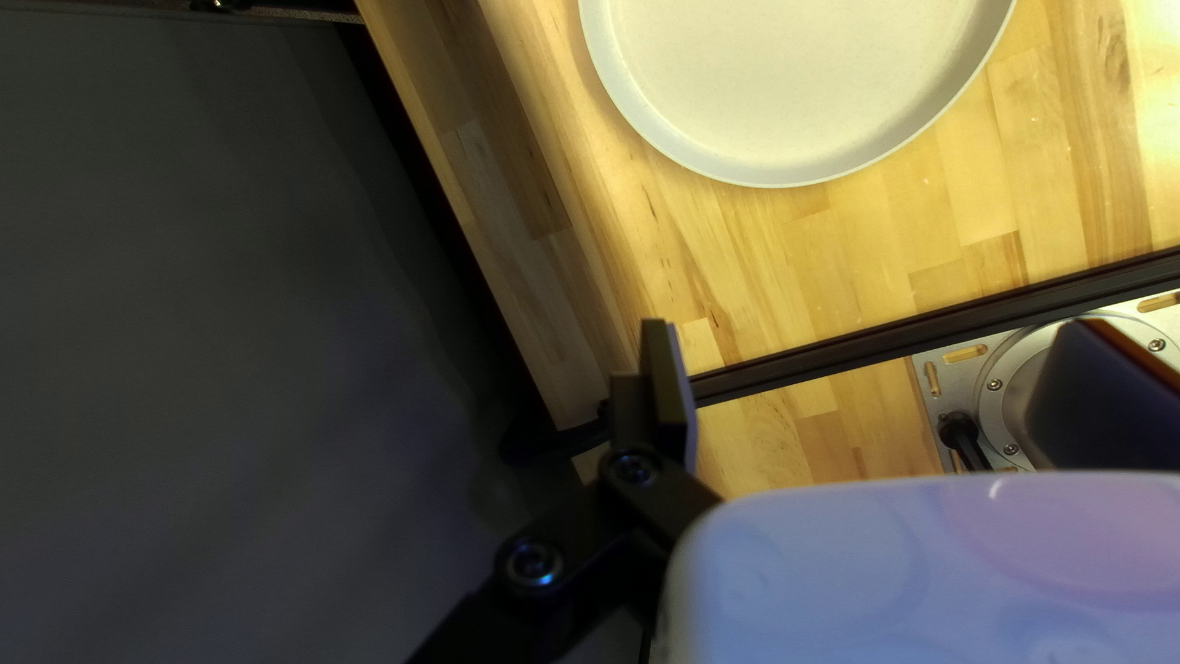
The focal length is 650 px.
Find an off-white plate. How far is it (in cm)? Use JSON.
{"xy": [776, 91], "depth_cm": 41.7}
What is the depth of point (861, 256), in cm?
45.0
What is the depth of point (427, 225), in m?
0.672
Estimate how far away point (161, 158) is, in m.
0.402
